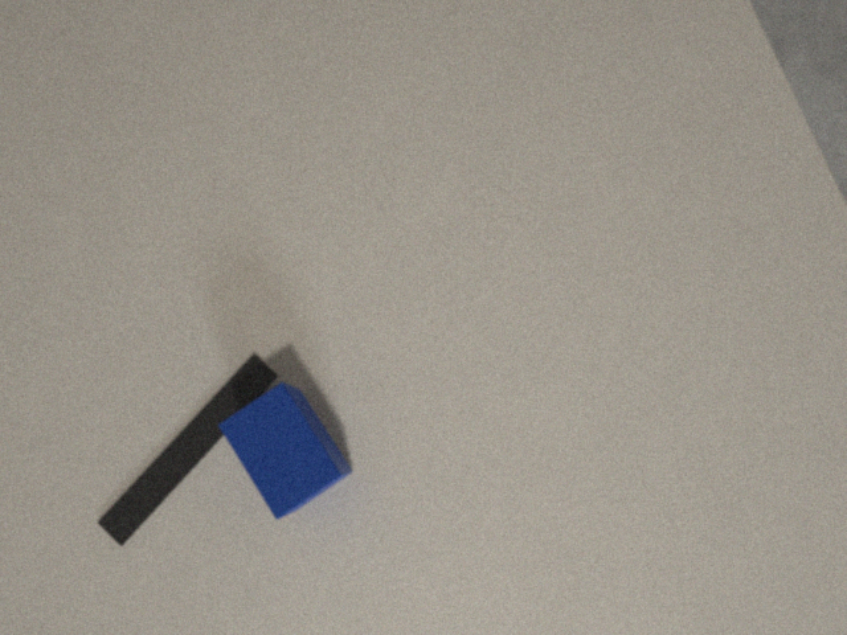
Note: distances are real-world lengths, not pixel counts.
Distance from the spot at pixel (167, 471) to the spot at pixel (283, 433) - 4.3 in
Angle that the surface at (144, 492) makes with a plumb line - 90 degrees
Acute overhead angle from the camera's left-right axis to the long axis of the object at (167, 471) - 49 degrees
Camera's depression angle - 79 degrees
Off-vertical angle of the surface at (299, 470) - 90 degrees
